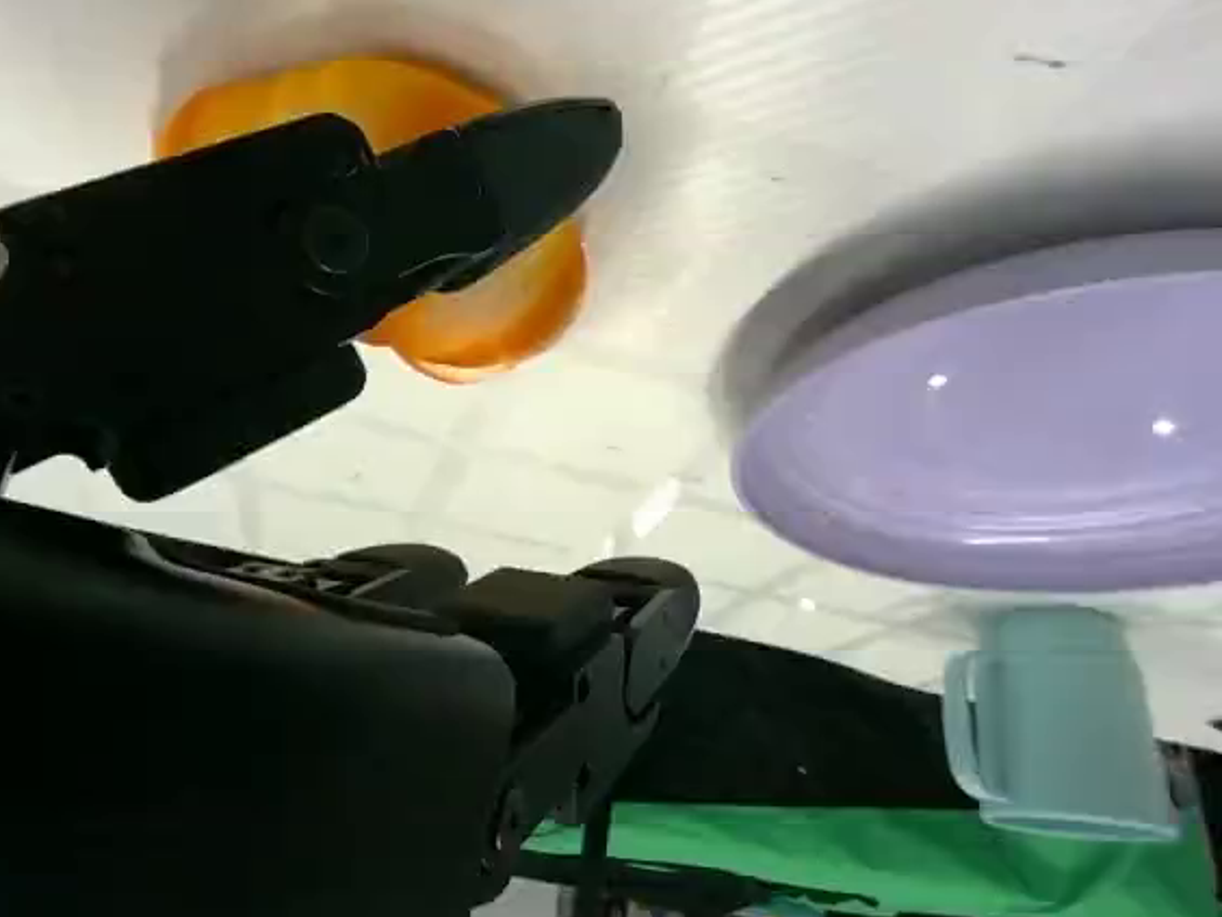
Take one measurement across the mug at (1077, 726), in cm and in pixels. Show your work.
Real size ≈ 8.9 cm
Edges: (945, 747), (1149, 716)
Apparent size = √((1149 - 945)² + (747 - 716)²) = 206 px
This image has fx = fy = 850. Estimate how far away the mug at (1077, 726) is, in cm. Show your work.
Depth = focal length · real size / apparent size = 850 · 8.9 / 206 = 36.7 cm
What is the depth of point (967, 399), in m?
0.248
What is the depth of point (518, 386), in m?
0.291
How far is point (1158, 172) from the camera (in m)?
0.172
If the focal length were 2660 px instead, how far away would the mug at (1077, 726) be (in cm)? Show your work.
Depth = focal length · real size / apparent size = 2660 · 8.9 / 206 = 114.9 cm
